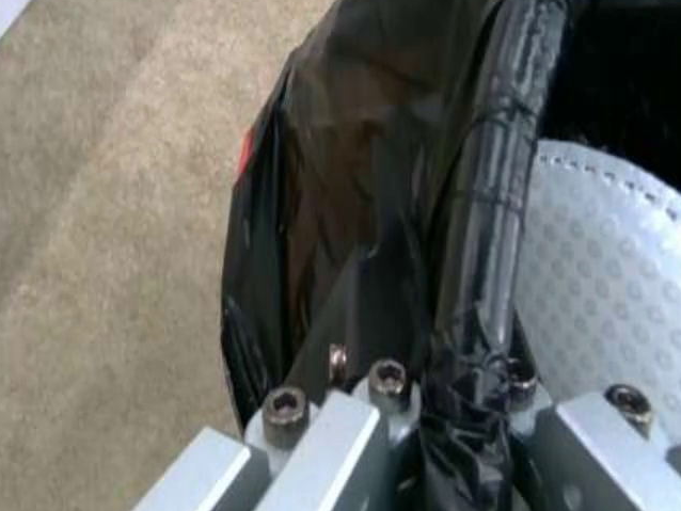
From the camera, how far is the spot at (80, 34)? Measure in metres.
approximately 0.550 metres
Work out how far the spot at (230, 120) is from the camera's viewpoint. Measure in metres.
approximately 0.572 metres
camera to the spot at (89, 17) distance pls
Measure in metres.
approximately 0.562 metres
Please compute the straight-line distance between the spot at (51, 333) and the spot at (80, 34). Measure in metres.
approximately 0.249 metres
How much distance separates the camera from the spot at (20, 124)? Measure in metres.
approximately 0.493 metres
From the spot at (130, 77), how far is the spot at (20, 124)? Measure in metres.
approximately 0.108 metres
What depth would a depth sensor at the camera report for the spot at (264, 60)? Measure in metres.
approximately 0.621 metres
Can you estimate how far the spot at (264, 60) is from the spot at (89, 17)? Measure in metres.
approximately 0.185 metres
